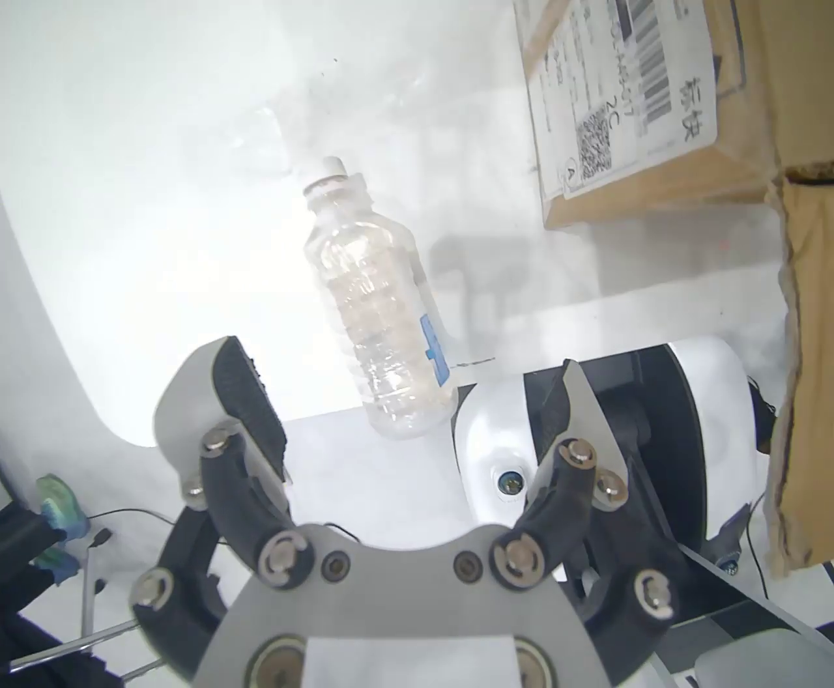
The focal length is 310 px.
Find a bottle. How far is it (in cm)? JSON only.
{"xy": [363, 257], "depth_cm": 18.8}
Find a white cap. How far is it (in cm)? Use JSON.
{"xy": [331, 165], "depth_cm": 17.9}
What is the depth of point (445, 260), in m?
0.230
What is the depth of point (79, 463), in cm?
105.4
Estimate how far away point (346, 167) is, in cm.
21.5
